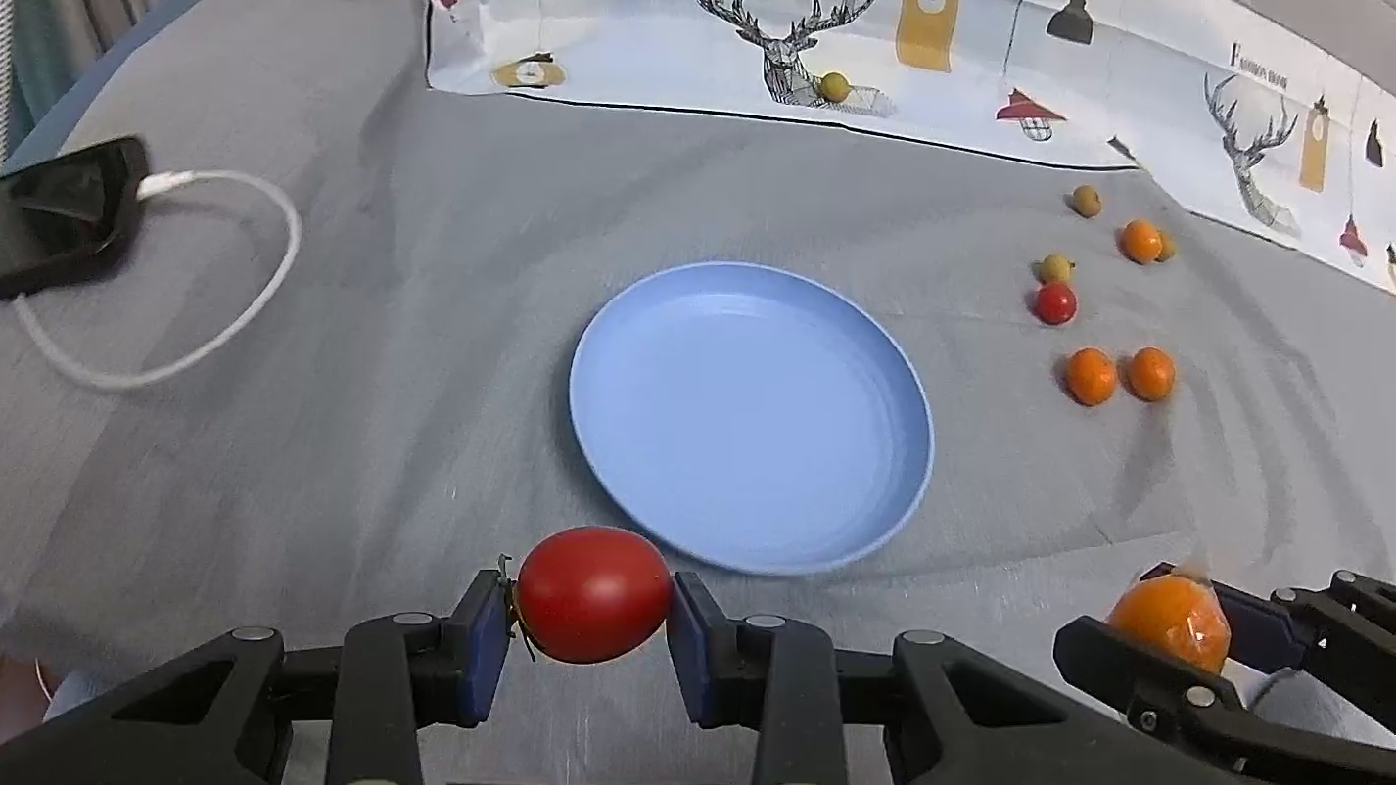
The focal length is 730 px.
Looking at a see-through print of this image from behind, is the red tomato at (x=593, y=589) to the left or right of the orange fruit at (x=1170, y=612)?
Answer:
right
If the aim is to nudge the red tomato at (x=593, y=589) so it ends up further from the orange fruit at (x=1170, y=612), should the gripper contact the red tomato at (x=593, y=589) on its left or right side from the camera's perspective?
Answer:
right
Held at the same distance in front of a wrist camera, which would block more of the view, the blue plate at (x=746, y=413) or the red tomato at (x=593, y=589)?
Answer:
the blue plate
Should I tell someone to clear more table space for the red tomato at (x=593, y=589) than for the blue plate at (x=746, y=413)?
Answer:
no
